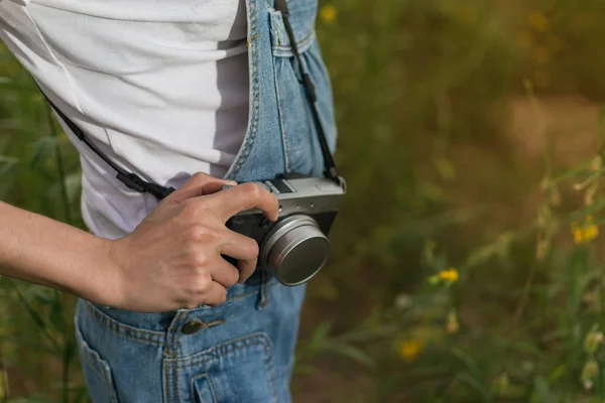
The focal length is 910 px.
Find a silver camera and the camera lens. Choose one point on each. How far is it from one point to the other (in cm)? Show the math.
Silver camera: pixel (293, 226), depth ≈ 69.3 cm
Camera lens: pixel (295, 250), depth ≈ 68.6 cm
Offset across the image ≈ 1.8 cm
Depth offset = 69.3 - 68.6 = 0.7 cm
Distance = sqrt(offset across the image^2 + depth offset^2) = sqrt(1.8^2 + 0.7^2) = 1.9 cm
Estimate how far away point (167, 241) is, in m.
0.627
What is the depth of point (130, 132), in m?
0.656
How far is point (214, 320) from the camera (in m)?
0.700
